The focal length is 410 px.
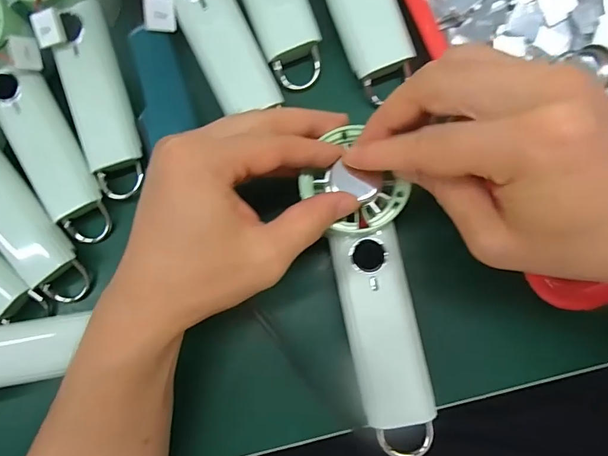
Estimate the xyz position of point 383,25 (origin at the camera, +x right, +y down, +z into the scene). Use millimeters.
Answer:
(52, -135, 280)

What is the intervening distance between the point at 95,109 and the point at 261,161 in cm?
16.0

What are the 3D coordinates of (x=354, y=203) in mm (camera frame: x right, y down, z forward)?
(27, -13, 228)

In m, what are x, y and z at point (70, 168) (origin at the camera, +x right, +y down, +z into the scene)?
(-0.169, -0.042, 0.284)

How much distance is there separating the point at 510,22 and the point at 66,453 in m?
0.378

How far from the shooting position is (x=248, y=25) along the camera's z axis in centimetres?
29.0

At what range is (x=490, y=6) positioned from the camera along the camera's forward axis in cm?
28.5

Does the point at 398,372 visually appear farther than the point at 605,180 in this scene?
Yes

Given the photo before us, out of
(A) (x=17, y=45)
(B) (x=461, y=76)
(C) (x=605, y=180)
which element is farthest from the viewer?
(A) (x=17, y=45)

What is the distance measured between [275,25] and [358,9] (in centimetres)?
5.7

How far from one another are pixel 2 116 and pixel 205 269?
22.1cm

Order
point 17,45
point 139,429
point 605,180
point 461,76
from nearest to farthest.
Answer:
point 605,180
point 461,76
point 139,429
point 17,45

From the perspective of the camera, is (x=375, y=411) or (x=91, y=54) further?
(x=91, y=54)

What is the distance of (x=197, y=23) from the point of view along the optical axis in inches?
11.06

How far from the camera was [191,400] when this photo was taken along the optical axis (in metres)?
0.290

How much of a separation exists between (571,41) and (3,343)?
432mm

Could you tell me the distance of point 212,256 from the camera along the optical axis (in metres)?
0.179

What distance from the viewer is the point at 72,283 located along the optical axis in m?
0.298

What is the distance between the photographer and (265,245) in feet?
0.627

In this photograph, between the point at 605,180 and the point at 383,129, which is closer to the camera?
the point at 605,180

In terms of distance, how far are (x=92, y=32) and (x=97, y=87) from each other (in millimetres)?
40

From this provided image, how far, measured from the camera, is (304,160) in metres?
0.218

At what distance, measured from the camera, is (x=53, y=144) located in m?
0.282
